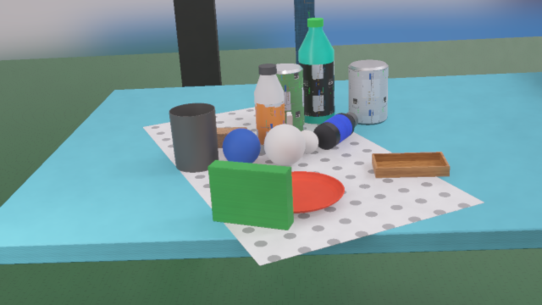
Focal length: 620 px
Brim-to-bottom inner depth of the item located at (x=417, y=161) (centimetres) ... 1.3
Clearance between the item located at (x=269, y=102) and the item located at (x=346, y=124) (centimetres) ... 4.7
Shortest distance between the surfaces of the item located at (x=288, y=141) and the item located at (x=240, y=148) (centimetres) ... 0.6
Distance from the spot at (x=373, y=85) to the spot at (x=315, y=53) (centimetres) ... 12.1
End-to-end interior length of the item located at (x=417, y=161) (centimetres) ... 10.4
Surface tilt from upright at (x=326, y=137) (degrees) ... 0
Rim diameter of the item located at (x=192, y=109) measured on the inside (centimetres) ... 7.2
